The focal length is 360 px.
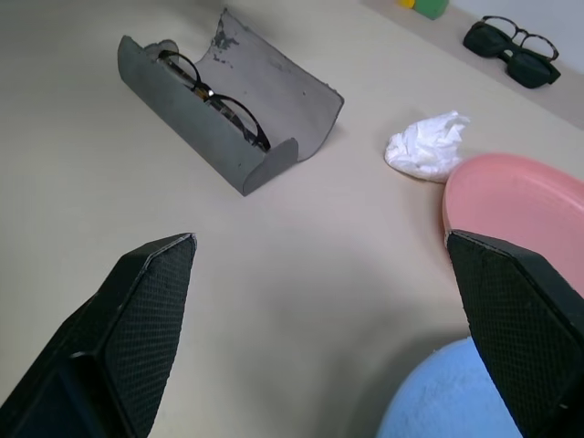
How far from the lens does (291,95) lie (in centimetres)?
34.2

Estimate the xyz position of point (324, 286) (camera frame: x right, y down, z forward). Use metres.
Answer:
(0.023, 0.046, 0.236)

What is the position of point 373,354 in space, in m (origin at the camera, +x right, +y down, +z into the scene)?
(0.050, 0.083, 0.215)

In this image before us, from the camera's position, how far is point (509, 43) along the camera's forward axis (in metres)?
0.524

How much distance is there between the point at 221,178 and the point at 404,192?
154 millimetres

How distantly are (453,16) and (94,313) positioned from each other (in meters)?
0.714

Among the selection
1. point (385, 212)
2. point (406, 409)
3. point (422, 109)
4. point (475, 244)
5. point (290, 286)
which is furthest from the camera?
point (422, 109)

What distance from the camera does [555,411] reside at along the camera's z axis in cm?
6.2

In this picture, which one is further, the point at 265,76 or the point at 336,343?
the point at 265,76

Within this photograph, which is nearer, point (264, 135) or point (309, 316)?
point (309, 316)

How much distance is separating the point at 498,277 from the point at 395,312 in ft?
0.550

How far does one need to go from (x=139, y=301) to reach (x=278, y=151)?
21.0 cm

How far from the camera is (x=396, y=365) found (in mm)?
213

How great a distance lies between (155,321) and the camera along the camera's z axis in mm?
74

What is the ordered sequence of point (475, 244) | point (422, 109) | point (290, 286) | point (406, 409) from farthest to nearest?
point (422, 109), point (290, 286), point (406, 409), point (475, 244)

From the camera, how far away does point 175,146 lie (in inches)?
11.24

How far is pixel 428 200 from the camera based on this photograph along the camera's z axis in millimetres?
307

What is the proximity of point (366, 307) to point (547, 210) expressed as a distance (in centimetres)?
21.4

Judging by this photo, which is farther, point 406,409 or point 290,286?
point 290,286

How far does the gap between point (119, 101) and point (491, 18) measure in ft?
2.050

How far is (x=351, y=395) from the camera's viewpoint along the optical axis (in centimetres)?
19.8

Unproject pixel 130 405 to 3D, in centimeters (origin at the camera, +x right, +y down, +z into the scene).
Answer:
(-2.8, 3.4, 6.3)

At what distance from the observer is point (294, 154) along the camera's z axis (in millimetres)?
288
